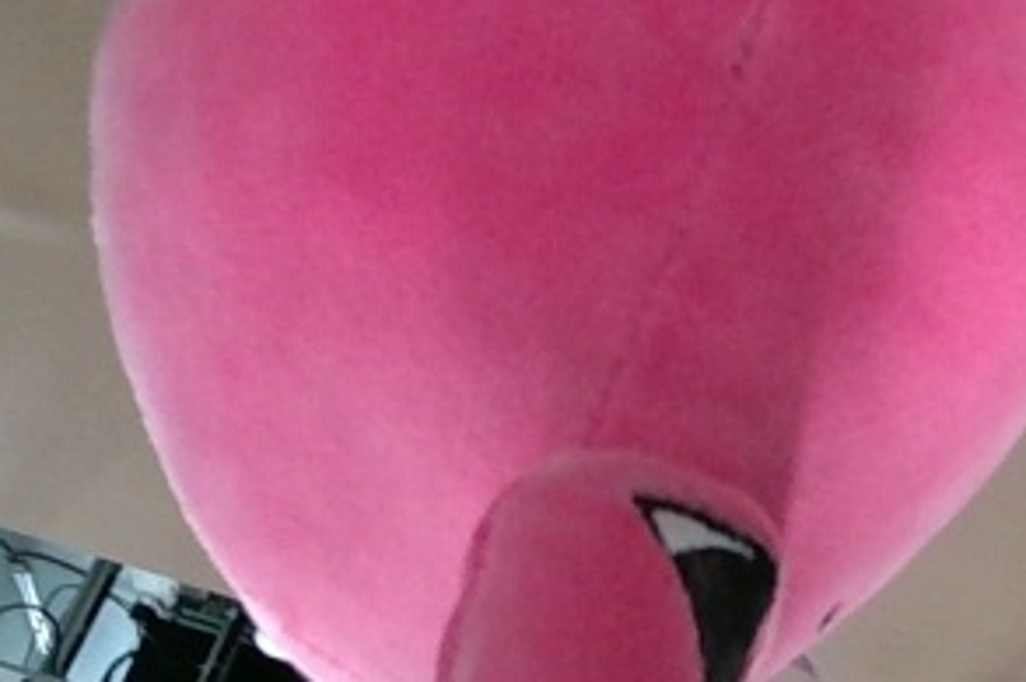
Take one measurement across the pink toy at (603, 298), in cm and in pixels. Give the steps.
Physical size: about 13.2 cm
Edge pixels: (111, 28), (964, 496)
Size in pixels = sqrt((964 - 111)^2 + (496 - 28)^2) = 973 px
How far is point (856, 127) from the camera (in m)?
0.163
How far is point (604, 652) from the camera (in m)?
0.122
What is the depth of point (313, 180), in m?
0.163
